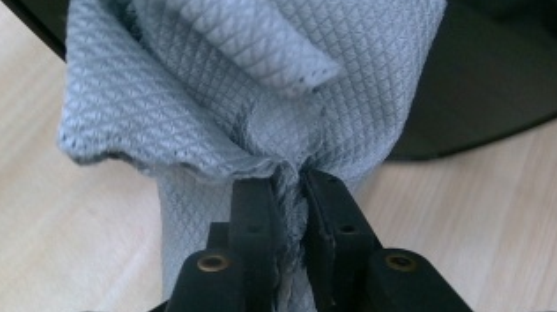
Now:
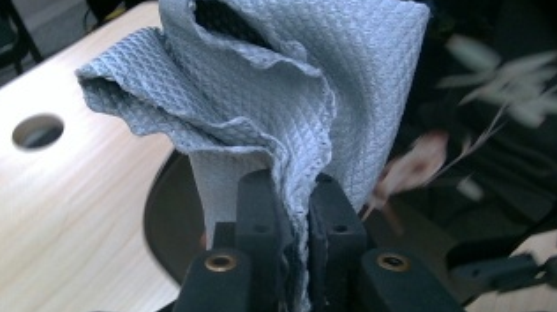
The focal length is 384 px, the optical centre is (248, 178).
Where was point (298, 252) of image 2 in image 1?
moved
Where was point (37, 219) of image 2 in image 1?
out of view
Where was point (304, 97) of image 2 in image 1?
moved
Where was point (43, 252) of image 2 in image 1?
out of view
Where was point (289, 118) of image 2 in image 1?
moved
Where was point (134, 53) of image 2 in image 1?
moved
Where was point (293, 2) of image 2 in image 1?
moved
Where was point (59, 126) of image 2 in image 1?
out of view
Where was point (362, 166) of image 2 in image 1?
moved
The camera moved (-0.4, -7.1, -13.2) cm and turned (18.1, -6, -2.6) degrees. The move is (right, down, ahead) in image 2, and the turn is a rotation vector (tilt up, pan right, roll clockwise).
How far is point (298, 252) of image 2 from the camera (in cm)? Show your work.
Match in image 1: it moved, so can't triangulate
Estimated depth ≈ 8.9 cm
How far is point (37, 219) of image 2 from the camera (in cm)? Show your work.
Match in image 1: out of view, so can't triangulate
Estimated depth ≈ 32.6 cm
